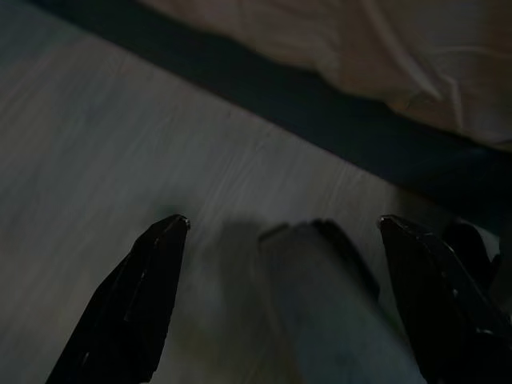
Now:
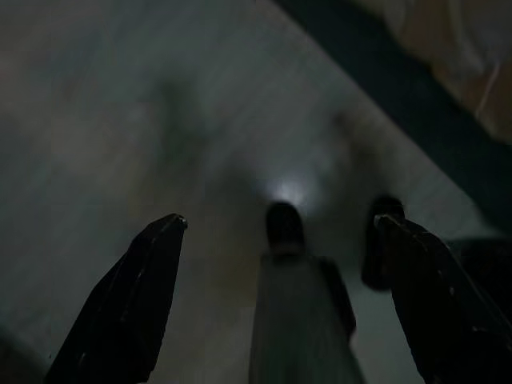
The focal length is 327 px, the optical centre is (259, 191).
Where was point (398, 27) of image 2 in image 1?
[340, 75]
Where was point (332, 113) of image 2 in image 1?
[302, 186]
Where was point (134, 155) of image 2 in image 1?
[85, 295]
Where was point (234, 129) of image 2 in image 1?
[198, 232]
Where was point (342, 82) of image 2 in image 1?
[302, 152]
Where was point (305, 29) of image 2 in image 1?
[248, 113]
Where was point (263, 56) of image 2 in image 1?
[212, 148]
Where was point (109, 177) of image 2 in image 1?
[55, 332]
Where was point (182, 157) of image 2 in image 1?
hidden
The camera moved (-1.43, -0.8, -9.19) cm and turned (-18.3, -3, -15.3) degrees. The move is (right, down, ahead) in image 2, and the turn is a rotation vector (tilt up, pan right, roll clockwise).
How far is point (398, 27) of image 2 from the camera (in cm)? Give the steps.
In image 1: (340, 75)
Lens distortion: small
Without the rotation = (340, 75) rotated by (18.3, 3, 15.3) degrees = (424, -29)
Parallax in y = -29 - 27 = -56 px
Pixels from centre = -29 - 191 = -220 px
Depth = (focal length * move down - pixels from centre * move ahead) / parallax = (327 * (-0.8) - (-220) * (-9.19)) / (-56) = (-261.6 - 2021.8) / (-56) = -2283.4 / (-56) = 40.8 cm
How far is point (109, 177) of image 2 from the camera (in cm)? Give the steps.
In image 1: (55, 332)
Lens distortion: small
Without the rotation = (55, 332) rotated by (18.3, 3, 15.3) degrees = (74, 168)
Parallax in x = 74 - 109 = -35 px
Pixels from centre = 74 - 259 = -185 px
Depth = (focal length * move right - pixels from centre * move ahead) / parallax = (327 * (-1.43) - (-185) * (-9.19)) / (-35) = (-467.61 - 1700.15) / (-35) = -2167.76 / (-35) = 61.9 cm
